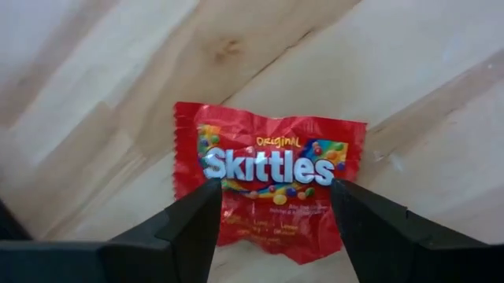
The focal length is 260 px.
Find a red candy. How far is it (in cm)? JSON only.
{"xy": [260, 152], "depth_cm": 10.8}
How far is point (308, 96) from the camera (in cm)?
10.8
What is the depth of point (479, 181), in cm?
10.1
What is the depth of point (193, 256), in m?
0.071
